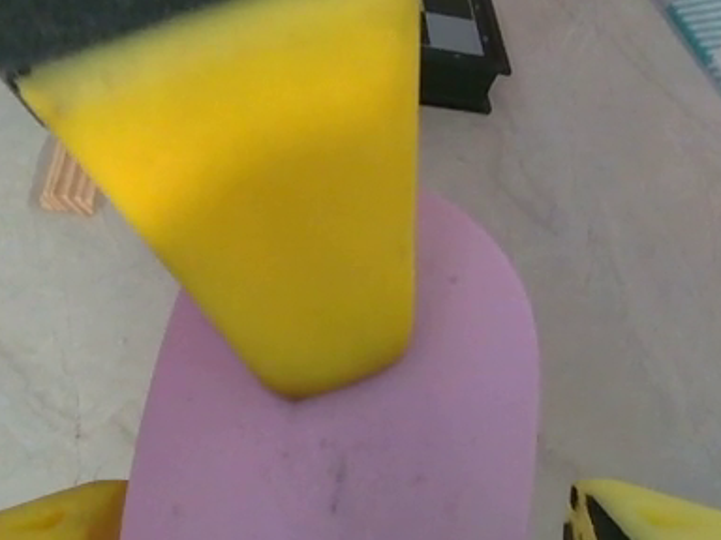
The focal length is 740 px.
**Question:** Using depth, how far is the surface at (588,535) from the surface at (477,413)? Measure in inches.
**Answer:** ~1.0 inches

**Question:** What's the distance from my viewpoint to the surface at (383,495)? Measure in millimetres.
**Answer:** 74 millimetres or so.

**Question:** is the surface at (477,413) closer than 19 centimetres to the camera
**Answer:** Yes.

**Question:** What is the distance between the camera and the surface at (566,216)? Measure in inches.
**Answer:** It's roughly 20.7 inches from the lens.

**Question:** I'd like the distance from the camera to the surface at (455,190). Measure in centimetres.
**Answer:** The depth is 51.2 centimetres.

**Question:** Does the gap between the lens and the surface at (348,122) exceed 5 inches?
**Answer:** No.

